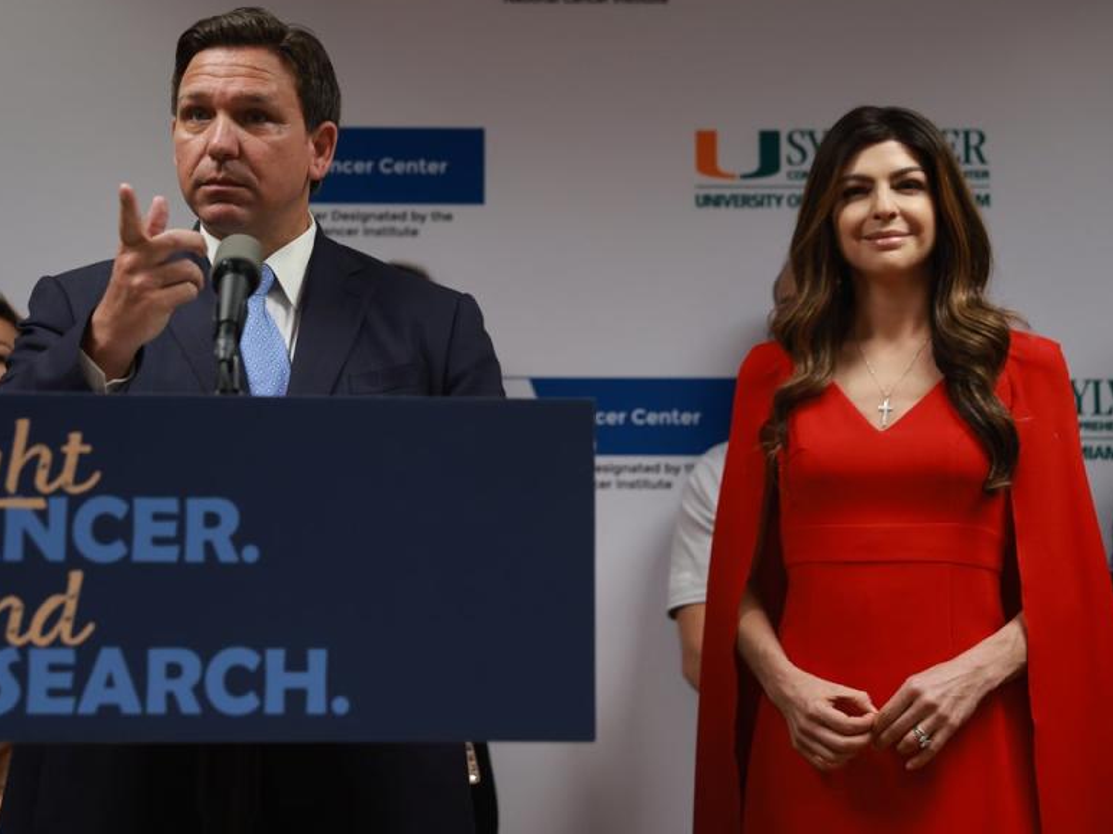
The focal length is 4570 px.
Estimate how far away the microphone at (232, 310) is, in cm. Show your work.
Edge pixels: (236, 234), (236, 395)
Actual size across the view ~ 13.5 cm
Size in pixels = 395 - 234 = 161 px
Depth = focal length * actual size / size in pixels = 4570 * 13.5 / 161 = 383.2 cm
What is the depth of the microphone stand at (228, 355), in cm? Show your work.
Edge pixels: (229, 323), (230, 396)
Actual size across the view ~ 6.1 cm
Size in pixels = sqrt((230 - 229)**2 + (396 - 323)**2) = 73 px
Depth = focal length * actual size / size in pixels = 4570 * 6.1 / 73 = 381.9 cm
